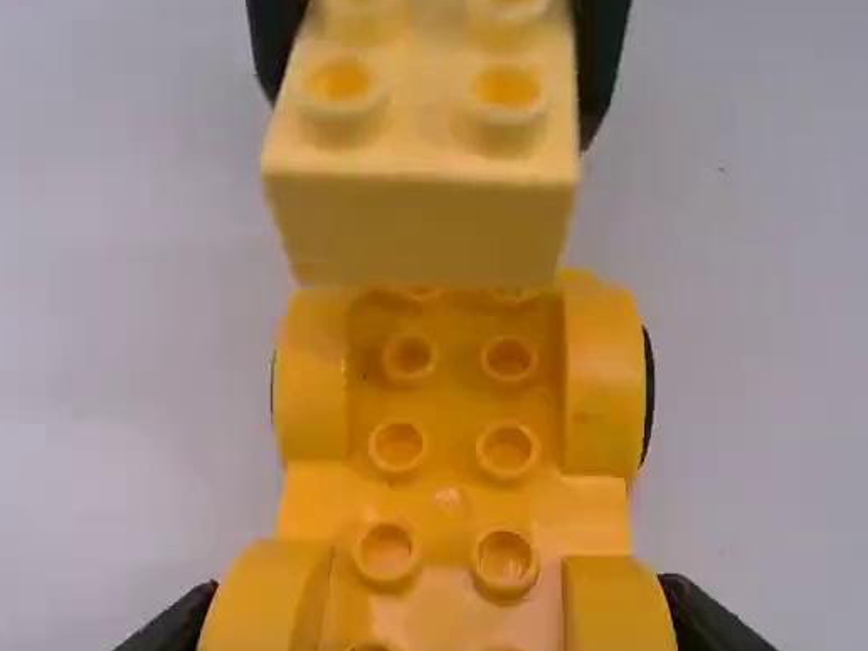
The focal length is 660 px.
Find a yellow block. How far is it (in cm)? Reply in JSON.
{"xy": [419, 158], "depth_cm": 6.6}
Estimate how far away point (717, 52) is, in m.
0.192
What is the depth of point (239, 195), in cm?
16.6
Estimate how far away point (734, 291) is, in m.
0.141
